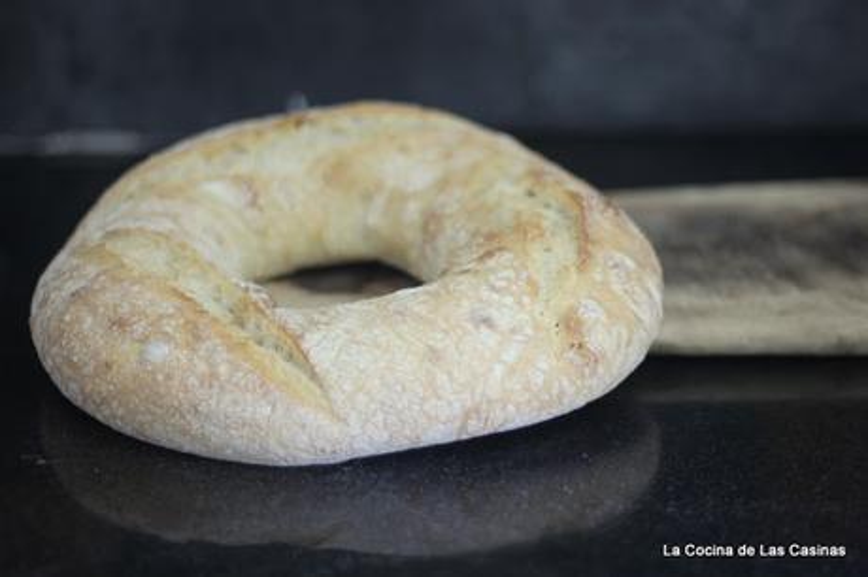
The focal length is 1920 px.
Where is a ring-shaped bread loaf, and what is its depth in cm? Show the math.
Location: (365, 359)
Opposite edges: (36, 308), (659, 274)
Size in pixels = √((659 − 36)² + (308 − 274)²) = 624 px
Physical size ≈ 27.0 cm
Distance from the camera = focal length × physical size ÷ size in pixels = 1920 × 27.0 ÷ 624 = 83.1 cm
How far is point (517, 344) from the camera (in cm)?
80.2
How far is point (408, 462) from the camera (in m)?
0.792
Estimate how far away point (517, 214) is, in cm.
88.1
